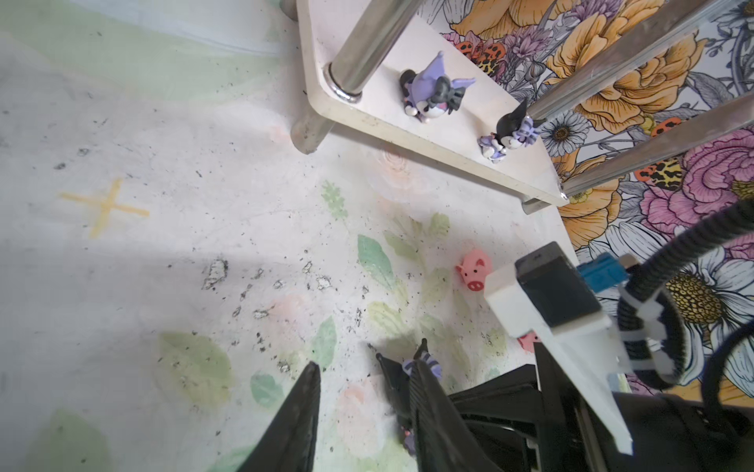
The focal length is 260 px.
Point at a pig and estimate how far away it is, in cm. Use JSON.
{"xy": [475, 269], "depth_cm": 28.3}
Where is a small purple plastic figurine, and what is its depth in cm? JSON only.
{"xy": [433, 94], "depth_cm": 19.5}
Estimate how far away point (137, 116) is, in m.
0.158
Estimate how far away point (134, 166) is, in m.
0.148
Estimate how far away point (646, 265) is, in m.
0.124
